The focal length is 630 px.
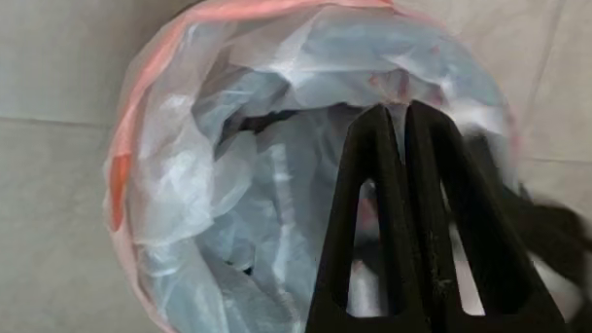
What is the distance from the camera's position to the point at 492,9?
711 mm

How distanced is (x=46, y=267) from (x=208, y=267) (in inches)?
12.55

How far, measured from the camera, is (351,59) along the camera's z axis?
0.34 m

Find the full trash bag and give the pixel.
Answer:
(211, 183)

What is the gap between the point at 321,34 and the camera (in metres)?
0.34

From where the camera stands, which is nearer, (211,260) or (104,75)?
(211,260)

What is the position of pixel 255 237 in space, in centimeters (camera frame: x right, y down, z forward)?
(-2.5, 4.5, 40.8)

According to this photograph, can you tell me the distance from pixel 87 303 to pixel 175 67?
41.3 centimetres

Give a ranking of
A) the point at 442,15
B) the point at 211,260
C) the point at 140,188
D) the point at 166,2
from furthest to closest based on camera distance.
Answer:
1. the point at 442,15
2. the point at 166,2
3. the point at 211,260
4. the point at 140,188

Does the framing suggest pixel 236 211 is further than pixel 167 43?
Yes

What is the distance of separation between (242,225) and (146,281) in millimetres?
73

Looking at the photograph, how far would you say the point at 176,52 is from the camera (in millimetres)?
341

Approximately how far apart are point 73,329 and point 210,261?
0.36 m

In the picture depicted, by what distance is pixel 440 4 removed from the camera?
0.68 metres

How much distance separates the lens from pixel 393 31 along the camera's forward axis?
0.35m

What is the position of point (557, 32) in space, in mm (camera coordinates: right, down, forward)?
(327, -167, 761)

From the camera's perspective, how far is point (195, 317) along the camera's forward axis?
0.37 meters

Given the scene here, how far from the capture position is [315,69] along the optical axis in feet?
1.12
